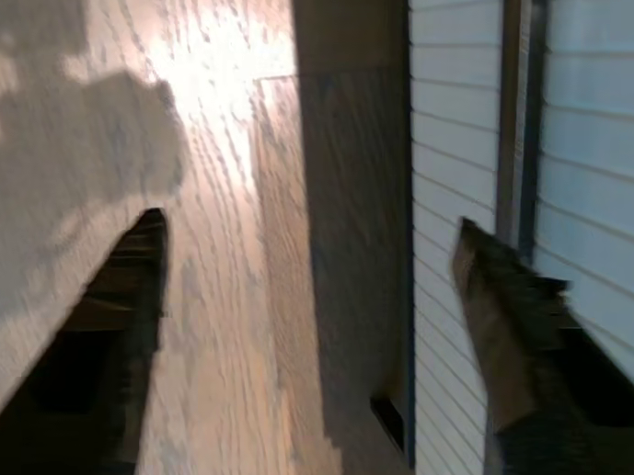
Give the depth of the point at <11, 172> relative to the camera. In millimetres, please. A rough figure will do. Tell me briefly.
I'd estimate 464mm.
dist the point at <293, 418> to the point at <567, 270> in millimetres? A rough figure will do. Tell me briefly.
I get 402mm.
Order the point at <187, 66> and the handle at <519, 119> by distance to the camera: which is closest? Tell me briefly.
I'd say the handle at <519, 119>.
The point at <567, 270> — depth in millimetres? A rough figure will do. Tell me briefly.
264mm from the camera.
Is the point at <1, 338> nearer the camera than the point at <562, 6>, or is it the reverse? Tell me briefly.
Closer: the point at <562, 6>
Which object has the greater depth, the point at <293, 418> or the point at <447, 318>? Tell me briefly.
It would be the point at <293, 418>.
